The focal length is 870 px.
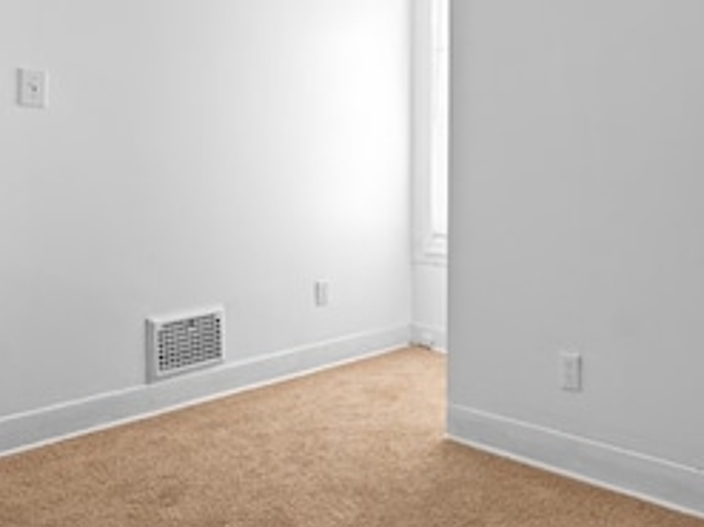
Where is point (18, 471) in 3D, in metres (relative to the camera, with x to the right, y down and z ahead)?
(-1.08, 0.67, 3.02)

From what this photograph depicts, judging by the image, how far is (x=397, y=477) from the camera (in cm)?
288

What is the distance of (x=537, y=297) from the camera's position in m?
2.90

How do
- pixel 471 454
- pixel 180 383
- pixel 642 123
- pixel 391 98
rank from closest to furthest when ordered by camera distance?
1. pixel 642 123
2. pixel 471 454
3. pixel 180 383
4. pixel 391 98

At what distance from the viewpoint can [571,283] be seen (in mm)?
2795

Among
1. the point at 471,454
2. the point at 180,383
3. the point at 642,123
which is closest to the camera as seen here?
the point at 642,123

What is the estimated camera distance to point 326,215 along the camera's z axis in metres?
4.20

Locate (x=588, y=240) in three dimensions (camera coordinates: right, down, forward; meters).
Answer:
(0.75, -0.08, 2.73)

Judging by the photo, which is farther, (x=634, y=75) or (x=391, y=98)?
(x=391, y=98)

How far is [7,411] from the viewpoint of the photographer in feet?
10.4

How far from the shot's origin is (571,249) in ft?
9.12

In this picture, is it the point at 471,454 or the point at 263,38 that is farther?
the point at 263,38

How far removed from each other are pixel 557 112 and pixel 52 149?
1.80m

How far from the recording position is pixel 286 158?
401cm

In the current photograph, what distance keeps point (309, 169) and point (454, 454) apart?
5.27ft

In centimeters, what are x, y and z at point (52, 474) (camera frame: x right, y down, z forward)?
(-96, 67, 298)

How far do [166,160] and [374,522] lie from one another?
5.66 feet

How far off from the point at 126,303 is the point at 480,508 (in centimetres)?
162

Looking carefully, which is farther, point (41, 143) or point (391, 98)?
point (391, 98)

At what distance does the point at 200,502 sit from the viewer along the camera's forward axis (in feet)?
8.94

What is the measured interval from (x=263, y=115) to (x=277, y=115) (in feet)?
0.27

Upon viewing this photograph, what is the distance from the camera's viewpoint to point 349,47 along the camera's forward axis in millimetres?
4202

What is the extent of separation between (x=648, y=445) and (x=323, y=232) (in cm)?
200
